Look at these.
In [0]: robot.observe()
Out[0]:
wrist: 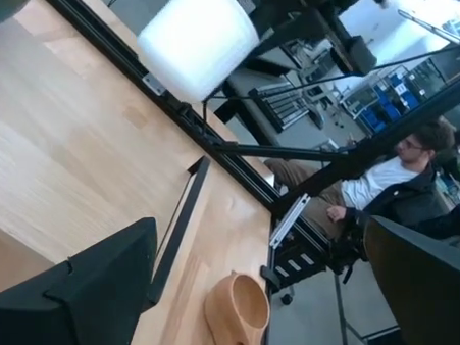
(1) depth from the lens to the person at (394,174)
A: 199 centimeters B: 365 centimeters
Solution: A
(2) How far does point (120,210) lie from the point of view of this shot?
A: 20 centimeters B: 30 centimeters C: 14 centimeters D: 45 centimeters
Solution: B
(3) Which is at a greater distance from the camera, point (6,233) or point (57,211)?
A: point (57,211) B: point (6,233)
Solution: A
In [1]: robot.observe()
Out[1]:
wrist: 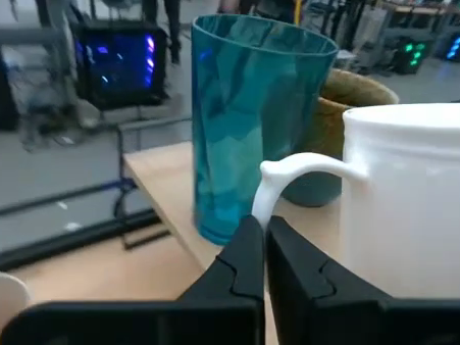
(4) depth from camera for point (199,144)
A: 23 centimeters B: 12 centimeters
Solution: A
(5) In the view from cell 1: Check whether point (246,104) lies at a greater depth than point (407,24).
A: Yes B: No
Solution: B
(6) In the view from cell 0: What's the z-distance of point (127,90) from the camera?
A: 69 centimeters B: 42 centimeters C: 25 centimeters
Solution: A
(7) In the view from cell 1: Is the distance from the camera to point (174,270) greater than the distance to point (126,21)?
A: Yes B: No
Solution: B
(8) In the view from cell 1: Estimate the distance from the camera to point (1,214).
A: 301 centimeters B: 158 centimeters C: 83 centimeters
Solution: B
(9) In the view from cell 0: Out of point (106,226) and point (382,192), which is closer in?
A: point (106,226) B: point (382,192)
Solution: A
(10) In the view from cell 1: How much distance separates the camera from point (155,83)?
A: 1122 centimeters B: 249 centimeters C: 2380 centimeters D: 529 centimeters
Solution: B
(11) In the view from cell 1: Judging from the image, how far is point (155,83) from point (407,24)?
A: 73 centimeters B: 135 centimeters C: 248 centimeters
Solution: C
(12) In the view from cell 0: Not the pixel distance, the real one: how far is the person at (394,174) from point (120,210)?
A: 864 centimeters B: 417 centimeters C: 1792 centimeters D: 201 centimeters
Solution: D
